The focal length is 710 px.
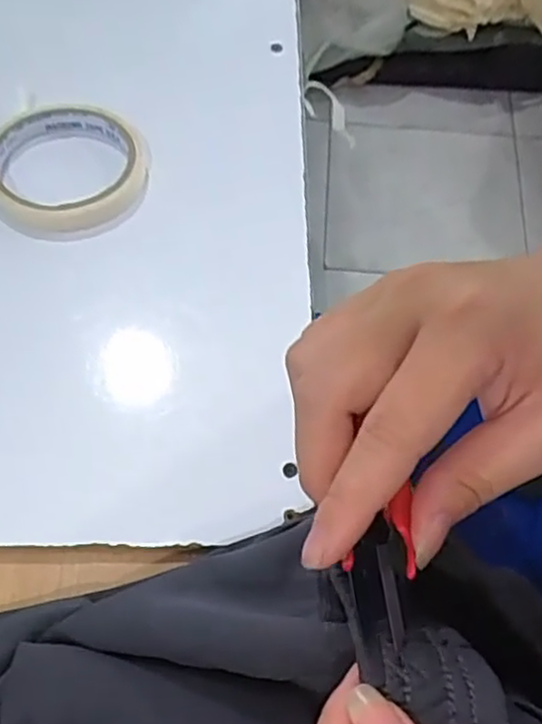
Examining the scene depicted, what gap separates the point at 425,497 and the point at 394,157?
143.0 cm

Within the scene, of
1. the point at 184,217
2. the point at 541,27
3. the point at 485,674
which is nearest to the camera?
the point at 485,674

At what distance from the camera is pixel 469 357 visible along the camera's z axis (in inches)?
7.85

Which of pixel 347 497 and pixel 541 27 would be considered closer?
pixel 347 497

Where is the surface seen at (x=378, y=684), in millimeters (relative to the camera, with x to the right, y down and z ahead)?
(30, 89, 184)

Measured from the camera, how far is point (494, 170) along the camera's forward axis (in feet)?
5.234

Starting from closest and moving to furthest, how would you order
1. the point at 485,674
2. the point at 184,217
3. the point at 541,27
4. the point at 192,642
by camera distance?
1. the point at 485,674
2. the point at 192,642
3. the point at 184,217
4. the point at 541,27

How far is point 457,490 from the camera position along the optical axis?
208 mm

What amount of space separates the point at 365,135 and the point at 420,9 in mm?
274

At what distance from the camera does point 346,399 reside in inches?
8.26

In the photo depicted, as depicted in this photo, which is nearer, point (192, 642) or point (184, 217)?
point (192, 642)

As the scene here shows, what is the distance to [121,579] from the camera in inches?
12.74

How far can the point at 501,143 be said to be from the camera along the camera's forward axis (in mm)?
1630

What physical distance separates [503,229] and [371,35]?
488 mm

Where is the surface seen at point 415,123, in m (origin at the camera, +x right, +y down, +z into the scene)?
(0.308, -0.491, 1.607)

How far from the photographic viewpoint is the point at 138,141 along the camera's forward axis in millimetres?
458

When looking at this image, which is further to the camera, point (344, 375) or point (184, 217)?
point (184, 217)

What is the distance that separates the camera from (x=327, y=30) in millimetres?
1601

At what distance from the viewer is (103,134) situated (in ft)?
1.527

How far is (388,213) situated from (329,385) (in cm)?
134.9

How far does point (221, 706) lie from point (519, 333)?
170 millimetres

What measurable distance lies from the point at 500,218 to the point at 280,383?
2.332ft

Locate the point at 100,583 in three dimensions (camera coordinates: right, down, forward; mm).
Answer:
(-81, 105, 322)
